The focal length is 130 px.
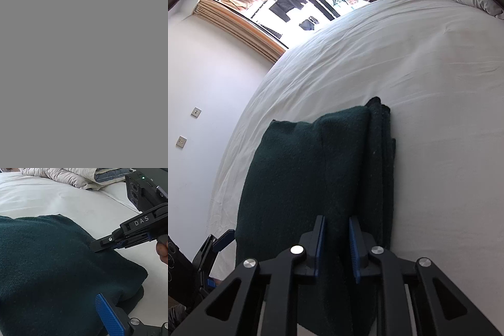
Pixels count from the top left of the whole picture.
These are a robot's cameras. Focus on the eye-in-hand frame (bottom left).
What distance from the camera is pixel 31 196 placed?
1.698 feet

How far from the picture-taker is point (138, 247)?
1.316 feet

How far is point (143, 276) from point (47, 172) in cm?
120.6

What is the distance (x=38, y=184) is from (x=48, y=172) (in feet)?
1.365

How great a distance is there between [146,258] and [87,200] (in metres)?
0.454

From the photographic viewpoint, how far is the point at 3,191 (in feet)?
1.732

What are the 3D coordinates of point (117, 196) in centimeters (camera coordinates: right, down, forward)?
(30.1, -44.7, 100.9)

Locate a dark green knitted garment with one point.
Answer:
(42,275)

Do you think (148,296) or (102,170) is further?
(102,170)

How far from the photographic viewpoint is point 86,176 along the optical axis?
924 millimetres

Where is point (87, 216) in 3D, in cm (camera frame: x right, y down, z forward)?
(1.8, -12.9, 48.2)

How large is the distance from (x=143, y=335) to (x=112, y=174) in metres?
1.089

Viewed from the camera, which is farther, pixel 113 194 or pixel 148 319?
pixel 113 194

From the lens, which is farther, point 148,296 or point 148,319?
point 148,296

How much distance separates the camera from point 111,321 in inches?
3.31

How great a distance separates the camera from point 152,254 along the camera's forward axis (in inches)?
15.79

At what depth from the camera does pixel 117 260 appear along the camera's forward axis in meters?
0.230

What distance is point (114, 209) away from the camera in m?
0.685
